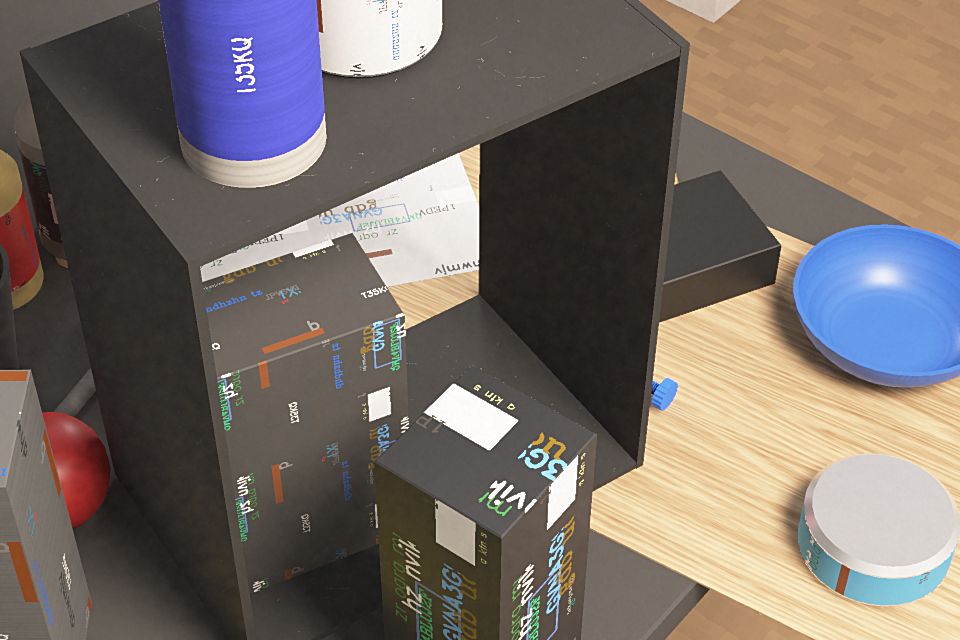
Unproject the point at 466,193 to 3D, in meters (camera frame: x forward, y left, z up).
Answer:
(1.218, 0.009, 0.085)

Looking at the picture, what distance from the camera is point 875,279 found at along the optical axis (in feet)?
3.775

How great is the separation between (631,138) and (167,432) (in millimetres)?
272

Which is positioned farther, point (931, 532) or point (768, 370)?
point (768, 370)

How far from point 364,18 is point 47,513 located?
0.963ft

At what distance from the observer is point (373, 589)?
0.992m

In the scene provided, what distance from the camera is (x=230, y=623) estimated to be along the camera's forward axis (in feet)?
3.122

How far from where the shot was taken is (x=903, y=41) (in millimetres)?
2668

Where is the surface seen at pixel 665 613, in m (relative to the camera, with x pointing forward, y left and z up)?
(0.991, -0.101, -0.160)

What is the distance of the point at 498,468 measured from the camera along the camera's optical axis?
80.7cm

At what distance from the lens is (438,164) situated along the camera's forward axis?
123.8cm

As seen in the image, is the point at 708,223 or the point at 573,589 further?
the point at 708,223

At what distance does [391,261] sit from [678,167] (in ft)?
0.702

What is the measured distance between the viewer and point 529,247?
3.466 feet

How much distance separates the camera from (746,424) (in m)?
1.081

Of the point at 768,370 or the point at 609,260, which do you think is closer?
the point at 609,260

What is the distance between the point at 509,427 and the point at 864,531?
0.260m

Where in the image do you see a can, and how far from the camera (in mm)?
[878, 529], 984 mm
